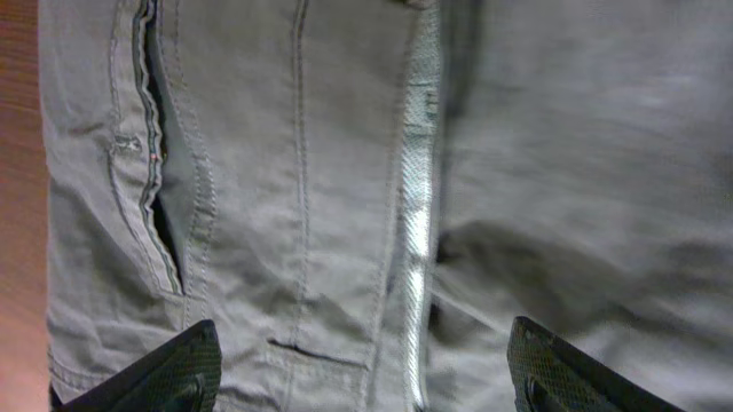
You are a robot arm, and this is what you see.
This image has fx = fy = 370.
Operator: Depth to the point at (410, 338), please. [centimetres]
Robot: Around 14.6 centimetres
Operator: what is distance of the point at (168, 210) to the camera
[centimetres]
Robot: Around 16.4 centimetres
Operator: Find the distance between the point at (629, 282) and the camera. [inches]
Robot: Around 4.4 inches
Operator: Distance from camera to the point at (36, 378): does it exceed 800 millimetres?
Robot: No
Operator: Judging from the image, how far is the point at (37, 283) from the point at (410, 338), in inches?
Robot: Around 12.0 inches
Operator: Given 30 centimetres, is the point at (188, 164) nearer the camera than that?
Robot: Yes
